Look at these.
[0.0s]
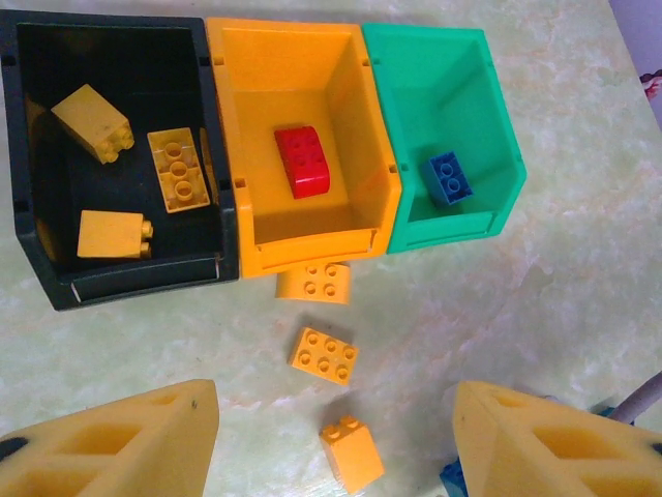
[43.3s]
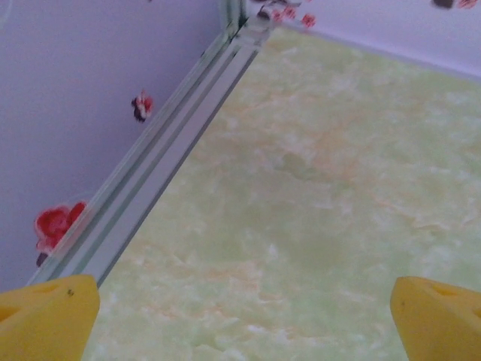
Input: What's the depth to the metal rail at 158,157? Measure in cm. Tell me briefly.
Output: Approximately 35.9 cm.
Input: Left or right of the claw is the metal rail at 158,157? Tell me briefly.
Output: Left.
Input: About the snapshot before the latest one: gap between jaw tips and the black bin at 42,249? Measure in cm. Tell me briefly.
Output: About 21.8 cm.
